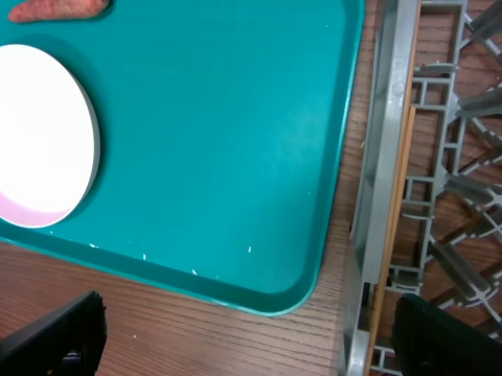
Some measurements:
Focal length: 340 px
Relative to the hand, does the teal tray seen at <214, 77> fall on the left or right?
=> Left
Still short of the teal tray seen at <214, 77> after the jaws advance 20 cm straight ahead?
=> Yep
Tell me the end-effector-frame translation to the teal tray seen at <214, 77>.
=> Left: 3.1 cm, up: 3.4 cm and forward: 24.1 cm
